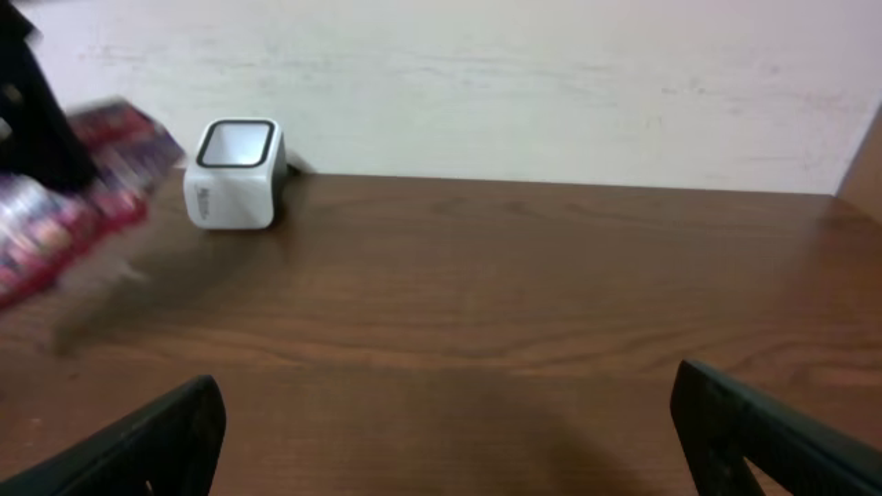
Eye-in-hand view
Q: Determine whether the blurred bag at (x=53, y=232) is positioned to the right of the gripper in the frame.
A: No.
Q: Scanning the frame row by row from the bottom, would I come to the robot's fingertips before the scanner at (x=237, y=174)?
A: Yes.
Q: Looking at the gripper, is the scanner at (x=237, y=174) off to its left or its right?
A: Left.
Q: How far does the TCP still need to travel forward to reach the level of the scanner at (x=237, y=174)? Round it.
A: 37 centimeters.
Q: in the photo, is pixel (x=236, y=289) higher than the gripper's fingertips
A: Yes.
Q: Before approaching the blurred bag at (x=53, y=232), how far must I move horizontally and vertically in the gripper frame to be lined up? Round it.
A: 24 centimeters to the left; 3 centimeters down.
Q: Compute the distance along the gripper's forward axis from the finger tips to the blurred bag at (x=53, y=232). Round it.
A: 18 centimeters.
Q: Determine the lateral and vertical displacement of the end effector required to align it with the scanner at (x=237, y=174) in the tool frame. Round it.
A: 20 centimeters to the left; 5 centimeters down.
